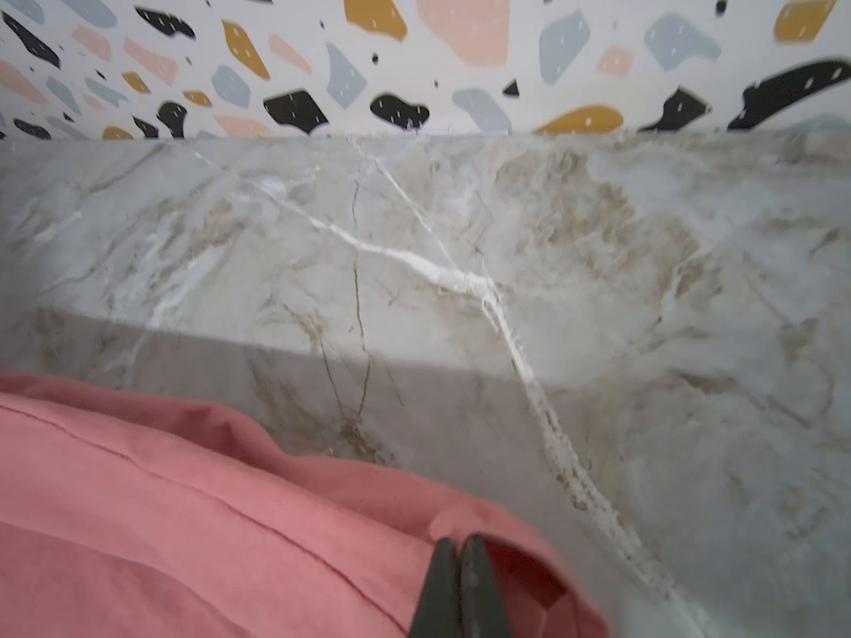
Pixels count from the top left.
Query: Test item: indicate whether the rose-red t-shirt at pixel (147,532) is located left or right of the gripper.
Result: left
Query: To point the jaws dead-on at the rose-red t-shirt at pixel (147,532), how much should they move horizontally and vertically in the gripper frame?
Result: 5.5 inches to the left / 2.8 inches down
